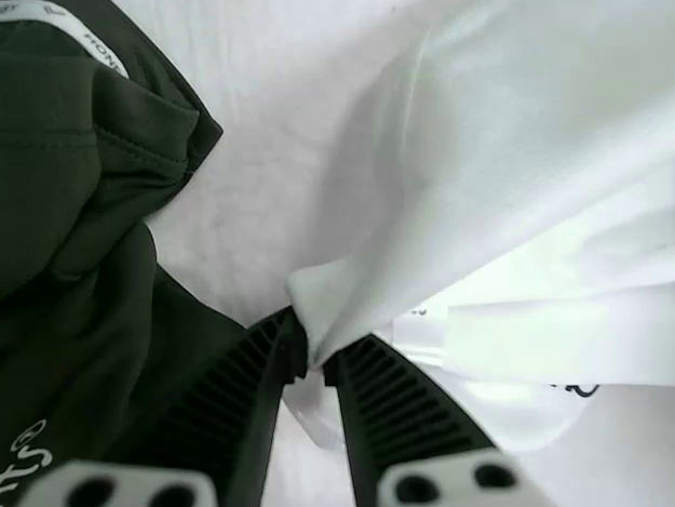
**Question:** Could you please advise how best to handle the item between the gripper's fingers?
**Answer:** Keep a firm pinch on it and lift slowly so that it doesn't slip or snag.

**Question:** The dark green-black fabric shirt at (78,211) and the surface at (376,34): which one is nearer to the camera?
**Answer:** the dark green-black fabric shirt at (78,211)

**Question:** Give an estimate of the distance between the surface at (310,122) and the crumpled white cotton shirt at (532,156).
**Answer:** 0.071 metres

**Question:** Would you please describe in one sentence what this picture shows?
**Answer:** A gripper with black ribbed fingers is pinching a piece of white fabric above a pale surface, with a dark piece of fabric with white lettering lying on the left.

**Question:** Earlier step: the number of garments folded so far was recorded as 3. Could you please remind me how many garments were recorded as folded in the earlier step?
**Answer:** 3 garments

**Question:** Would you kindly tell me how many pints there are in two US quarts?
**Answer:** There are four US pints in two US quarts.

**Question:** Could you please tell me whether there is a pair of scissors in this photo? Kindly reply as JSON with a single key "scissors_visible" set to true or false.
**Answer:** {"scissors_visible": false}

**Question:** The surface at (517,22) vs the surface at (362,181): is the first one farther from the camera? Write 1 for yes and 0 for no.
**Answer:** 0

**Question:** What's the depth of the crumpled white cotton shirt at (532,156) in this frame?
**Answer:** 0.135 metres

